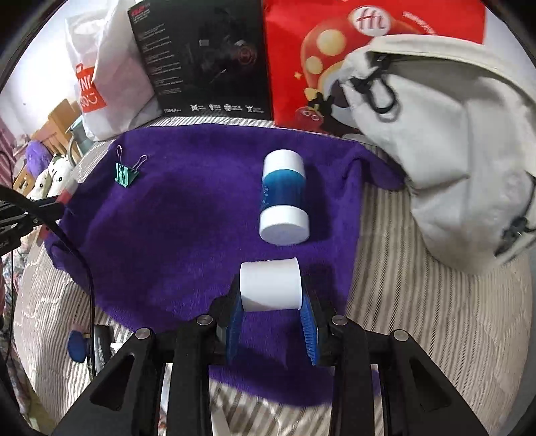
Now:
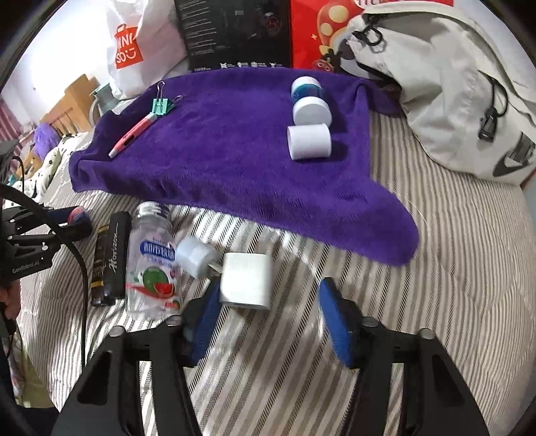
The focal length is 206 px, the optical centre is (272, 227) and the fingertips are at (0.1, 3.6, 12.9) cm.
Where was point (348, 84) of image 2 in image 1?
[339, 154]
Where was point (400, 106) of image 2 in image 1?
[405, 183]
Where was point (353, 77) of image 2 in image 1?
[346, 141]
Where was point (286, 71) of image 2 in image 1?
[260, 132]
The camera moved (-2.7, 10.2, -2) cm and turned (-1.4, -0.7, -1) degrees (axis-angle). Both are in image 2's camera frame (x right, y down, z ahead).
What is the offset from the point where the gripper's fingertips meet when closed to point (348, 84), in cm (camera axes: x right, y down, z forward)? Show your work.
Match in image 1: (339, 154)
Lens distortion: too large to triangulate
Estimated depth ≈ 19.1 cm
Right of the camera ≈ 9.1 cm
Down from the camera ≈ -17.1 cm
From the fingertips = (right, down, depth) - fingertips = (9.1, -17.1, 19.1) - (0.1, 3.6, 12.9) = (9.0, -20.7, 6.2) cm
Is that point where the fingertips would close? no
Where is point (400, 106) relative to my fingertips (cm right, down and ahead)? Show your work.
Match in image 1: (405, 183)
Lens distortion: too large to triangulate
Estimated depth ≈ 18.9 cm
Right of the camera ≈ 16.1 cm
Down from the camera ≈ -15.2 cm
From the fingertips = (right, down, depth) - fingertips = (16.1, -15.2, 18.9) - (0.1, 3.6, 12.9) = (16.0, -18.8, 6.0) cm
Is that point where the fingertips would close? no
